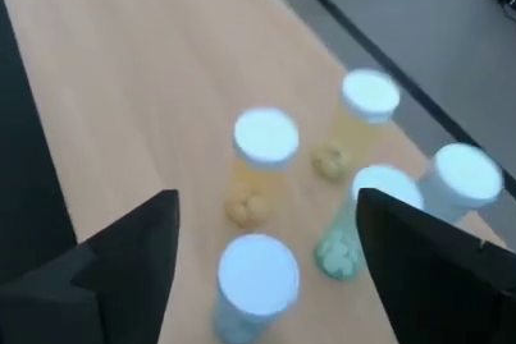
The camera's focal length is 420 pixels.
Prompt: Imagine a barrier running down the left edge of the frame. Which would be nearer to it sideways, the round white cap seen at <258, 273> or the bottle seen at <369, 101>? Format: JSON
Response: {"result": "the round white cap"}

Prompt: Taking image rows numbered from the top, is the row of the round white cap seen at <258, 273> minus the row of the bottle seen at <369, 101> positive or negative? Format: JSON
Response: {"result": "positive"}

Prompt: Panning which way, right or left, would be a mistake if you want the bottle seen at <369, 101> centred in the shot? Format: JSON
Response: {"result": "left"}

